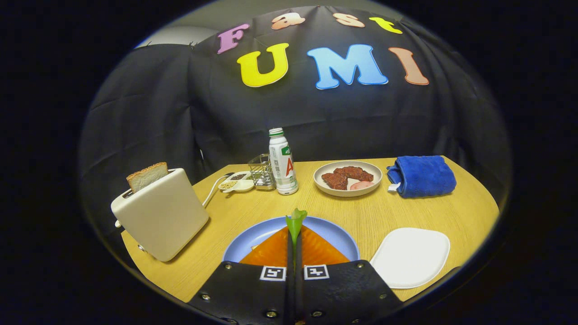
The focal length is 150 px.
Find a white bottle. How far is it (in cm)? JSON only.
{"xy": [280, 150], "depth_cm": 37.7}
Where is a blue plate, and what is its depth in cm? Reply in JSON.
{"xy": [254, 236], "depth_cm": 24.3}
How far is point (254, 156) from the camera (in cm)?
82.0
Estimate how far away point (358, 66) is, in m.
0.500
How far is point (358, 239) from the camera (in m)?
0.215
